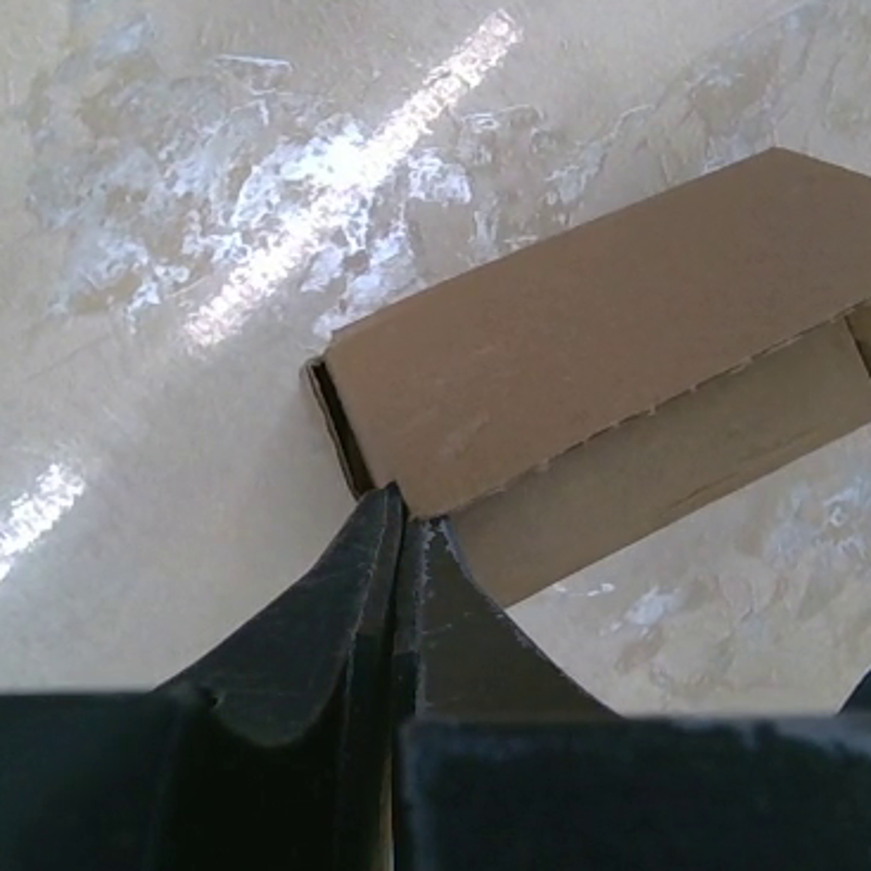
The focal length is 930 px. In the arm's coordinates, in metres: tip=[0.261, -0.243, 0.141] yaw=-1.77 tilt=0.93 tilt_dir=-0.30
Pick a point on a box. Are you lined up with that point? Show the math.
Box: at (596, 383)
Spot straight below the gripper: (362, 476)
Offset right in the image ≈ 0.031 m
Offset up in the image ≈ 0.022 m
Image right, in the arm's axes = (cos(yaw), sin(yaw)) = (cos(-1.77), sin(-1.77)) = (-0.198, -0.980)
Image up, in the arm's axes = (-sin(yaw), cos(yaw)) = (0.980, -0.198)
Move = offset right × image right + offset up × image up = 0.031 × (-0.198, -0.980) + 0.022 × (0.980, -0.198) = (0.015, -0.035) m
Goal = tip + move = (0.261, -0.243) + (0.015, -0.035) = (0.276, -0.278) m
Distance to move = √(0.015² + (-0.035)²) = 0.038 m
Lined up (within 0.02 m)? 0.038 ≥ 0.02, so no
